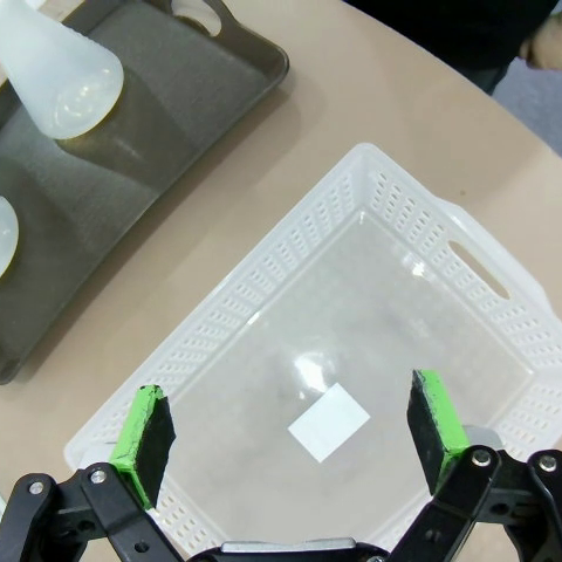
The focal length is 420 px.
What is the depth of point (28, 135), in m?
0.38
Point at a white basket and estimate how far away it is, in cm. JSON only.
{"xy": [356, 287], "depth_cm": 30.9}
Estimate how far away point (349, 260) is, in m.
0.31
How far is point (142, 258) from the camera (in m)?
0.34
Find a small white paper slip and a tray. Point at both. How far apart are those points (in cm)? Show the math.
Small white paper slip: pixel (335, 416), depth ≈ 30.0 cm
Tray: pixel (77, 192), depth ≈ 35.6 cm
Offset in the image plane ≈ 29.3 cm
Depth offset = 35.6 - 30.0 = 5.6 cm
Straight-line distance = sqrt(offset in the image plane^2 + depth offset^2) = sqrt(29.3^2 + 5.6^2) = 29.8 cm
